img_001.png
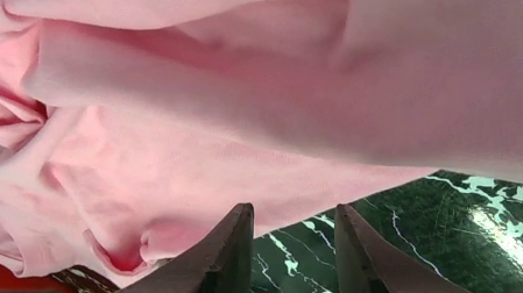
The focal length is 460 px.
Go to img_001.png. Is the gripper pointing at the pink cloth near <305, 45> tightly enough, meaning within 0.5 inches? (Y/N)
N

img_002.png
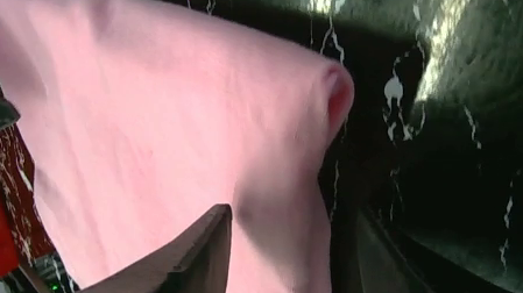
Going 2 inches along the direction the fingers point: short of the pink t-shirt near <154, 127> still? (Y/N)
N

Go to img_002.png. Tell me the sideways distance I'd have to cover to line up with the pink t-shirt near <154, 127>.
2 inches left

